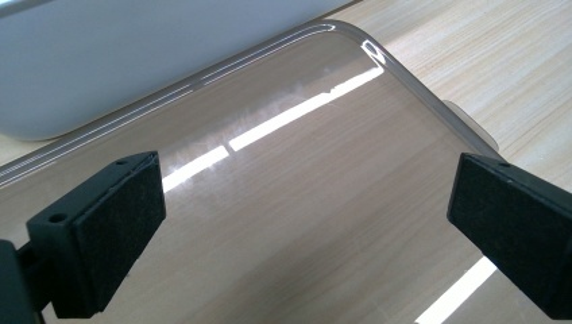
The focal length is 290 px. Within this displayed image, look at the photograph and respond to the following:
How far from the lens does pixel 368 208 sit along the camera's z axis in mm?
154

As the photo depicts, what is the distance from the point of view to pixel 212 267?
0.459 feet

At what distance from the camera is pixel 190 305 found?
0.436ft

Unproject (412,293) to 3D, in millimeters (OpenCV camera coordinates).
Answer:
(59, 62, 137)

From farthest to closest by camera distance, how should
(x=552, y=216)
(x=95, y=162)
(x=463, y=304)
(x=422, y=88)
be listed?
(x=422, y=88), (x=95, y=162), (x=463, y=304), (x=552, y=216)

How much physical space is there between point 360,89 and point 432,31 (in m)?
0.081

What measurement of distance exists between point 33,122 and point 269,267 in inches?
5.49

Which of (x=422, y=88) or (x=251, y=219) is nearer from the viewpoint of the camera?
(x=251, y=219)

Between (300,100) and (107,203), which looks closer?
(107,203)

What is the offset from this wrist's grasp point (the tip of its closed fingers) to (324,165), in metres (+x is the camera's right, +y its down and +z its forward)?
(0.012, 0.000, 0.052)

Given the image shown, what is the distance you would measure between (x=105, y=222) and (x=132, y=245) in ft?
0.045

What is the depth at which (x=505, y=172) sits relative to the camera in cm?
7.5

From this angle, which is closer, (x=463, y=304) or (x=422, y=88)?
(x=463, y=304)

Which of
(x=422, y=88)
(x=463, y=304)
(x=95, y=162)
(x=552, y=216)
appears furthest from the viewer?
(x=422, y=88)

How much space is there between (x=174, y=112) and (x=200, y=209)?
0.064 metres

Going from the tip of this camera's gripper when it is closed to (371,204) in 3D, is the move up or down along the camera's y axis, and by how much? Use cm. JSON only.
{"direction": "down", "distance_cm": 2.1}

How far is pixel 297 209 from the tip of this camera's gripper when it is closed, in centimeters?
4.8

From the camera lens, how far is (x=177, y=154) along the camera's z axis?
0.165 metres

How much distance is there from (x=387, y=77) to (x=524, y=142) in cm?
8.9

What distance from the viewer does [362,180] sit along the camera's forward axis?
6.33 inches

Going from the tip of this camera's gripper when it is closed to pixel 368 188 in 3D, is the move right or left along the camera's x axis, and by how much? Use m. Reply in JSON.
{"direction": "right", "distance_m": 0.035}

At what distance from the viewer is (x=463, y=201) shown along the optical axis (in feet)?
0.287

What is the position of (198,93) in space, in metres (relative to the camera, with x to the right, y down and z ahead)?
(-0.054, -0.043, 0.182)

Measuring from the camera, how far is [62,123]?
0.157m

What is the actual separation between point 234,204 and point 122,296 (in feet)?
0.215

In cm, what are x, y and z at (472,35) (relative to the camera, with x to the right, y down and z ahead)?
(13.6, -9.2, 21.2)

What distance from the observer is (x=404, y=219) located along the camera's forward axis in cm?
15.2
